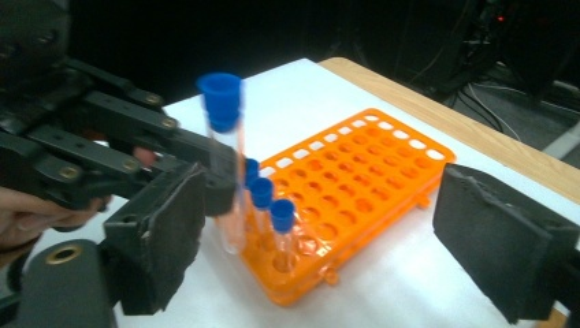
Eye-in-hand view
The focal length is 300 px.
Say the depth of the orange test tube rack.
11.4 inches.
